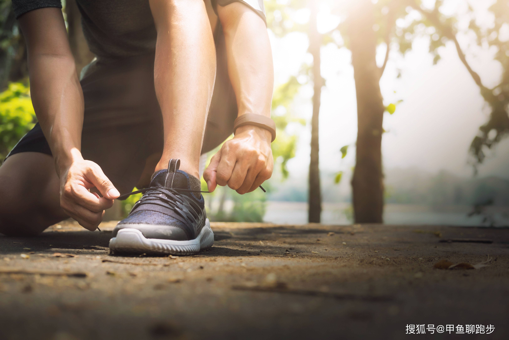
- Tell me how long the beige silicone wristband is, end to end. Answer in inches.
- Approximately 2.5 inches.
